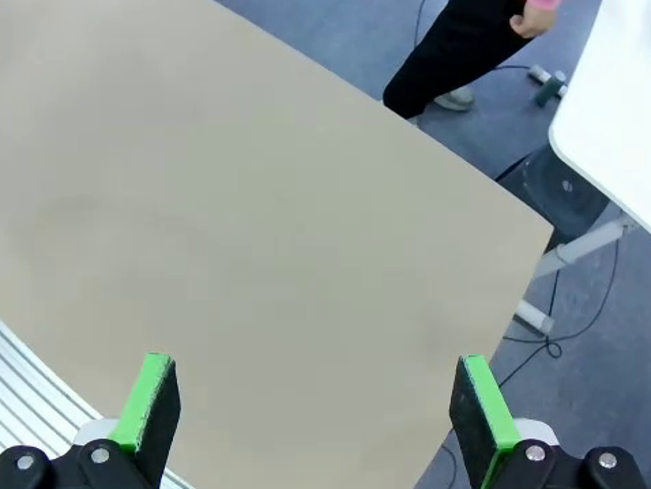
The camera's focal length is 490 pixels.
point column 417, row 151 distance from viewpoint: 0.725 metres
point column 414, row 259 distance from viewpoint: 0.676 metres
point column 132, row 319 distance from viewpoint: 0.599 metres
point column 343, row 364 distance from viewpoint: 0.621 metres
